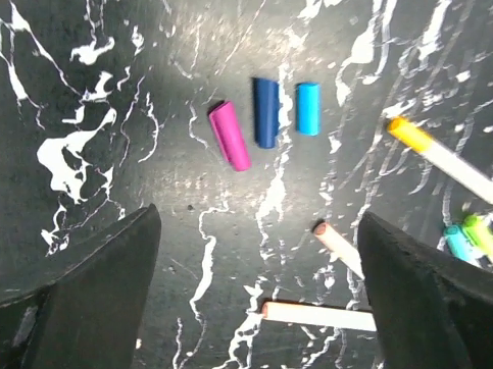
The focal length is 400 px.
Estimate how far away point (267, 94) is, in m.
0.231
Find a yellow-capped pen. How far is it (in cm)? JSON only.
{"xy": [444, 158], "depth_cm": 28.0}
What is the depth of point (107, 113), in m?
0.219
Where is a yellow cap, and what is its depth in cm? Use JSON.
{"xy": [401, 127], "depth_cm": 26.2}
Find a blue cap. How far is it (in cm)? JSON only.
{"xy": [307, 92], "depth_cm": 23.8}
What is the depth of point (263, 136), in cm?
23.8
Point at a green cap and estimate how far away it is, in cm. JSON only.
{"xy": [474, 226], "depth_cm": 30.3}
